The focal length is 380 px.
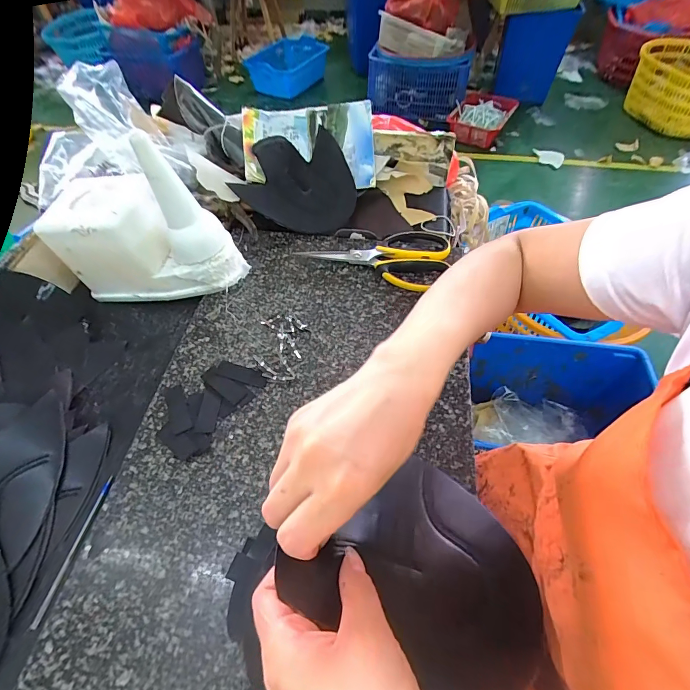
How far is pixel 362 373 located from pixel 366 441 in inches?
2.08

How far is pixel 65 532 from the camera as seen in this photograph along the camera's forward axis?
0.365 meters

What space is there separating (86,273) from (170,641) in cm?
42.3

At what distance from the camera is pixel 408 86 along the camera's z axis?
7.771 ft

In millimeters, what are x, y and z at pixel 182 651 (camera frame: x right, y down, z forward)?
(-127, 239, 296)

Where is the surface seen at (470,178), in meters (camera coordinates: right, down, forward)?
(0.308, -0.408, 0.933)

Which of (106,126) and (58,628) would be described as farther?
(106,126)

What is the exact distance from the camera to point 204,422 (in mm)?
401

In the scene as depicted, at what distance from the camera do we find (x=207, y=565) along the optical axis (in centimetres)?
32.9

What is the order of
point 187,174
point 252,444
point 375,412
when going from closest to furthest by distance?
point 375,412 < point 252,444 < point 187,174

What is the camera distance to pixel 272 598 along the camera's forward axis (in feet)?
0.704

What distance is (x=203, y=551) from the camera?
13.18 inches

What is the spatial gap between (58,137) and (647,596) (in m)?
0.789

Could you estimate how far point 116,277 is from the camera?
48.5 centimetres

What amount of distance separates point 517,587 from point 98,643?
32.4 cm

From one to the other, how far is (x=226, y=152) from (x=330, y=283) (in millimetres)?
285

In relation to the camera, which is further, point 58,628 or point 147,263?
point 147,263

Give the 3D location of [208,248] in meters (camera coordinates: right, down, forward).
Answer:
(-0.169, -0.120, 0.472)

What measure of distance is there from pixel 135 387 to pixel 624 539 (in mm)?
470

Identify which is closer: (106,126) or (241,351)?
(241,351)

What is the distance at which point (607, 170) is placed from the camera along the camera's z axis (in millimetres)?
2283

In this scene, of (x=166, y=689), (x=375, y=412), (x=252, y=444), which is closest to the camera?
(x=375, y=412)

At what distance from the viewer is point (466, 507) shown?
0.302 metres
